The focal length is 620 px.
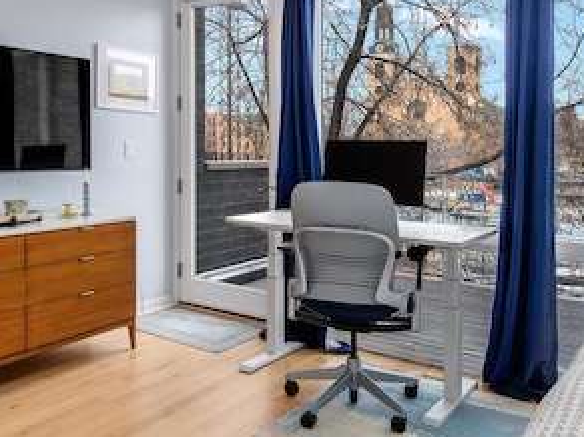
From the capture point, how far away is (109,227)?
3.39 metres

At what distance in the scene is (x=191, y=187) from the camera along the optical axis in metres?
4.42

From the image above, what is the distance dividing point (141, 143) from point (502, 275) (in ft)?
8.02

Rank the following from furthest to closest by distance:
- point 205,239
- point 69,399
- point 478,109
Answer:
point 205,239, point 478,109, point 69,399

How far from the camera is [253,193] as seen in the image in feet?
14.4

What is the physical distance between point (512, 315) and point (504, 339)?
0.41ft

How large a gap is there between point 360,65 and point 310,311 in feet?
5.66

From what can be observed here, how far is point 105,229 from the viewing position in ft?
11.0

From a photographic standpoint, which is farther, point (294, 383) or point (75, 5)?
point (75, 5)

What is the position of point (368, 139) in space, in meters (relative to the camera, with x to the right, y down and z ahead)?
(0.45, -0.48, 3.67)

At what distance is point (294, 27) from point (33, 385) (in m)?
2.42

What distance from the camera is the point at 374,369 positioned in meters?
3.21

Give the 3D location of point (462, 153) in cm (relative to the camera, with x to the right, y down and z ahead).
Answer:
(95, -38, 352)

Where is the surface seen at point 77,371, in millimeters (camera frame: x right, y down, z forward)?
(-1121, 782, 3234)

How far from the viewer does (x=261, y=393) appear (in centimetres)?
303

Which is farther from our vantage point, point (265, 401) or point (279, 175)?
point (279, 175)

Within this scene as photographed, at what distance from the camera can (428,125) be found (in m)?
3.62

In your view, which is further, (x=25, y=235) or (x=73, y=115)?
(x=73, y=115)

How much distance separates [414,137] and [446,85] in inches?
13.9

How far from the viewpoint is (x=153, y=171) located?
4302mm

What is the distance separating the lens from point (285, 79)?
368cm

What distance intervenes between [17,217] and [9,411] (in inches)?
35.9

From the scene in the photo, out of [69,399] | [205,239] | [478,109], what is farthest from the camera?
[205,239]
